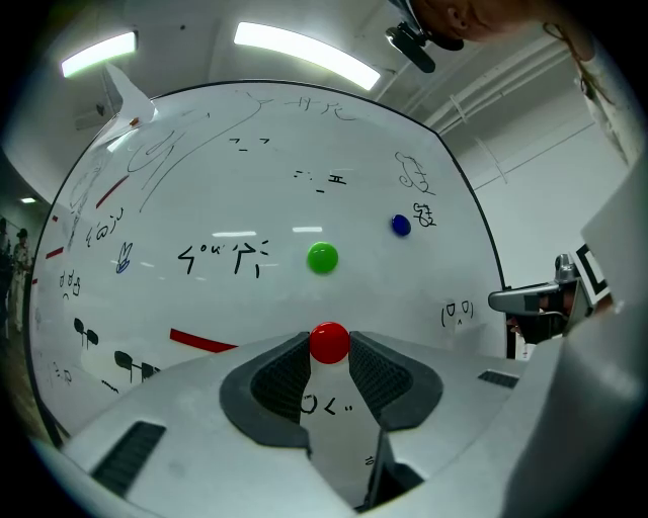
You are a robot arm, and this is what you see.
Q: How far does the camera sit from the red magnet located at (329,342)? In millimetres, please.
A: 109 millimeters.
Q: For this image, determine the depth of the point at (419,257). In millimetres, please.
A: 185 millimeters.
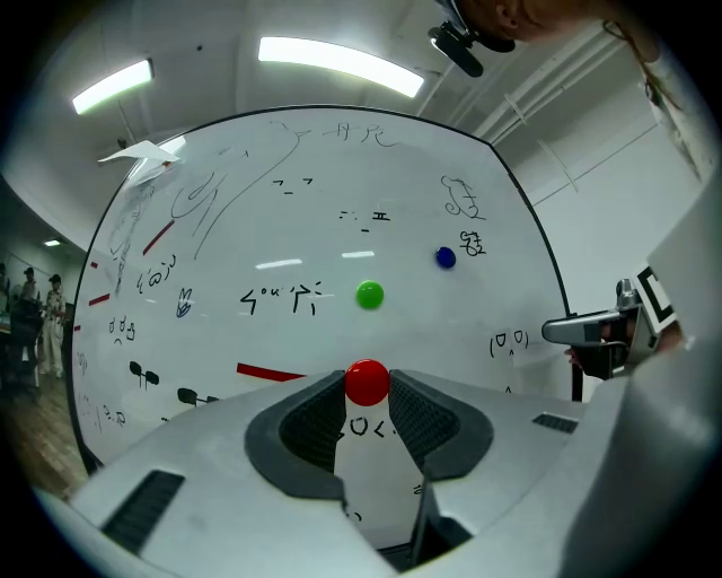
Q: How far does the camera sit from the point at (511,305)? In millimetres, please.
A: 213 millimeters.
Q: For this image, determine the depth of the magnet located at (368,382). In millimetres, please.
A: 109 millimeters.
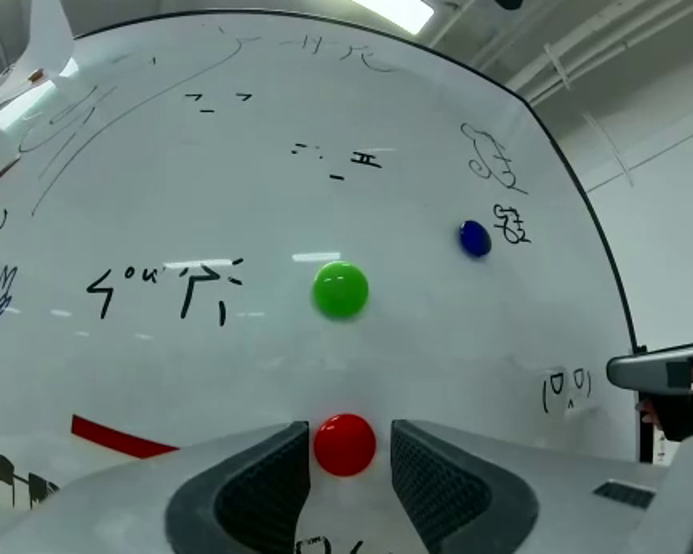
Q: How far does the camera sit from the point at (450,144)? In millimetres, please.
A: 225 millimeters.
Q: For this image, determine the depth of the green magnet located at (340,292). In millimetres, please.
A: 124 millimeters.
